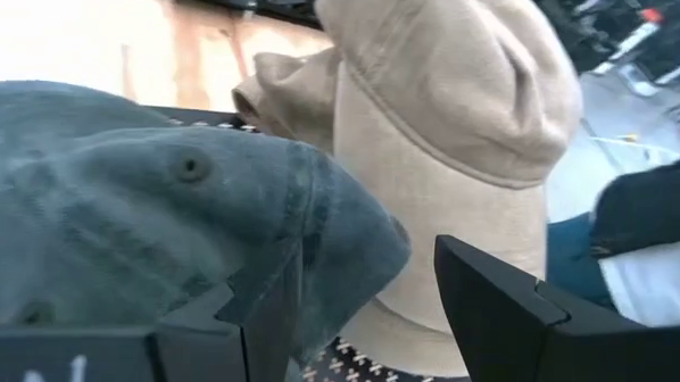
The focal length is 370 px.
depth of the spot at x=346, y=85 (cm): 17.8
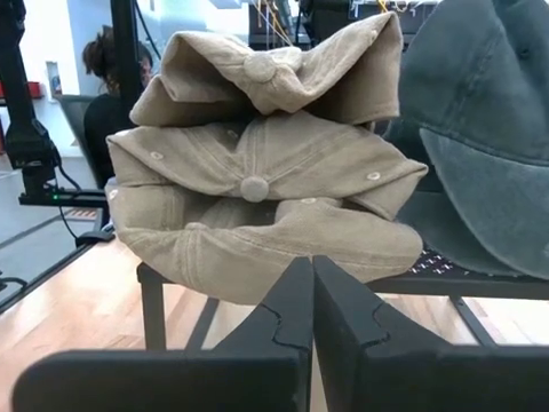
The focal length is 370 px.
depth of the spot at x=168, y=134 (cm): 21.8
